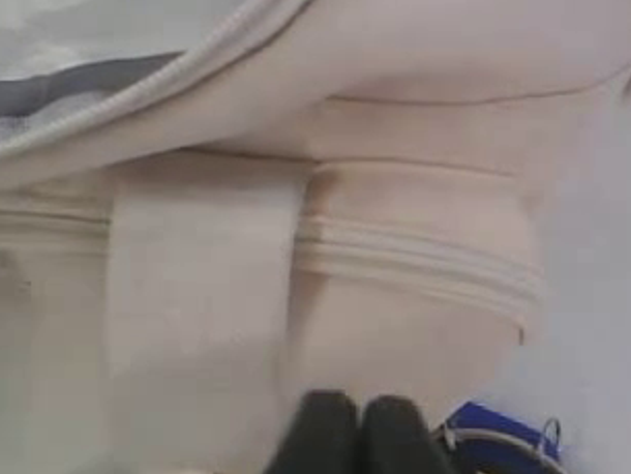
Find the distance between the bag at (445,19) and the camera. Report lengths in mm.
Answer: 184
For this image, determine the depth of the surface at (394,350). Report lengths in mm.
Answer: 223
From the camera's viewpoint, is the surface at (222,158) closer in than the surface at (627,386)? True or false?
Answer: True.
